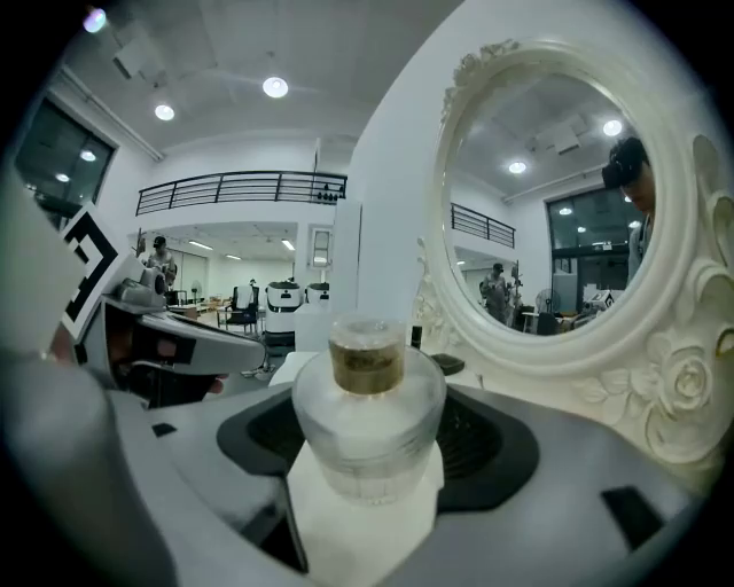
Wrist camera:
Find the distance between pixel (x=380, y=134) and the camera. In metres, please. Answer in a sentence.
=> The depth is 1.08 m.
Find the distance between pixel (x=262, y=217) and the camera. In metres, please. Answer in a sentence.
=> The depth is 3.08 m.
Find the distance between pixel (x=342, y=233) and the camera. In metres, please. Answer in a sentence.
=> The depth is 1.62 m.
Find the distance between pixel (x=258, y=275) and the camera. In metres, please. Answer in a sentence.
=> The depth is 4.99 m.
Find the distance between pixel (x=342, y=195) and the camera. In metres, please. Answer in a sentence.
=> The depth is 3.55 m.
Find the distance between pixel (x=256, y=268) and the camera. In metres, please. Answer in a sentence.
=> The depth is 4.99 m.
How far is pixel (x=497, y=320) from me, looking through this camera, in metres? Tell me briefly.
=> Somewhere near 0.28 m.
